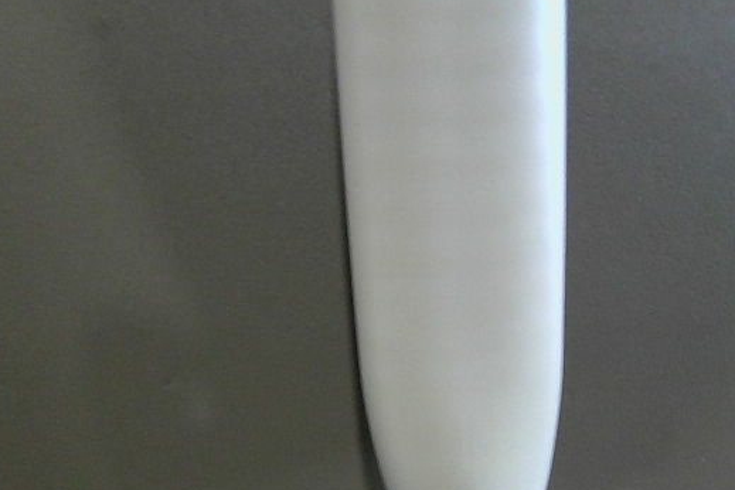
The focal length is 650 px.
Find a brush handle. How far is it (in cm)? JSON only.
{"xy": [452, 71], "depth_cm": 15.1}
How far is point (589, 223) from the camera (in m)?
0.177
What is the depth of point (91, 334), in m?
0.176
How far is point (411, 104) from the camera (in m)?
0.153
